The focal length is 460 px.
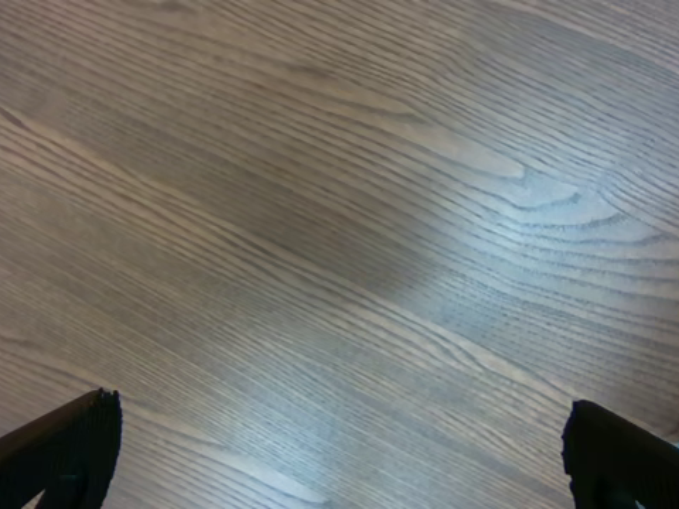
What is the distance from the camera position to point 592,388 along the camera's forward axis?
12.55 inches

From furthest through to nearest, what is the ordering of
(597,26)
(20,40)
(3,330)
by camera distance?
(3,330) → (20,40) → (597,26)

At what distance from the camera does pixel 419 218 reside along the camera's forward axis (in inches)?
12.53

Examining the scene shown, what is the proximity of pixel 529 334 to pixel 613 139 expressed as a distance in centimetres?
14.1

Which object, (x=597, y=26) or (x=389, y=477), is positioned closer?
(x=597, y=26)

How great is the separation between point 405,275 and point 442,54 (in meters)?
0.150

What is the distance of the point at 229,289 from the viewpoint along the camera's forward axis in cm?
34.1

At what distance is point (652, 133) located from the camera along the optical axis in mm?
293

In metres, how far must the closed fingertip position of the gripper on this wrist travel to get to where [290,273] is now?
0.242

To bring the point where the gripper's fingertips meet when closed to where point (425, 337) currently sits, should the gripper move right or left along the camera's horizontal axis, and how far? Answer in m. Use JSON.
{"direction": "right", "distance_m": 0.062}

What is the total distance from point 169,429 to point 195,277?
0.126 m

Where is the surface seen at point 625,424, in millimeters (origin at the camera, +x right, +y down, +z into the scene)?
(49, 29, 78)

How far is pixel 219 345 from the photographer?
0.347 metres

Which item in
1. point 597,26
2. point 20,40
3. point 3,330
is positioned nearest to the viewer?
point 597,26

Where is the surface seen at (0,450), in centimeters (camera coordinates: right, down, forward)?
(-5.0, 2.9, 6.6)

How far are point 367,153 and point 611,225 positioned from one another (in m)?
0.171

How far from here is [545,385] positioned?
12.70 inches

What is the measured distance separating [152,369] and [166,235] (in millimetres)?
107

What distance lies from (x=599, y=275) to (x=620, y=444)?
10.50 inches

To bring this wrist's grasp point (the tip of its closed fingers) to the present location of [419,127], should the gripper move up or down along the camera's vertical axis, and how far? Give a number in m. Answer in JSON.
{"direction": "up", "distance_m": 0.120}

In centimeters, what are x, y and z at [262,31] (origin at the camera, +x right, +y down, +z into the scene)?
(-5.3, -15.3, 31.5)

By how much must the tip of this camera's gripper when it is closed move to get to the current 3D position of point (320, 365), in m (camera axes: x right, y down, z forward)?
(-0.014, 0.048, 0.245)

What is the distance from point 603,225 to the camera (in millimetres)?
304

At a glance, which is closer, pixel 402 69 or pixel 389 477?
pixel 402 69

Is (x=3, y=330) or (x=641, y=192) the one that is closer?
(x=641, y=192)

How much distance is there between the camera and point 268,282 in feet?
1.105

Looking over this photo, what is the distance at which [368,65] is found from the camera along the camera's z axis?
0.309 meters
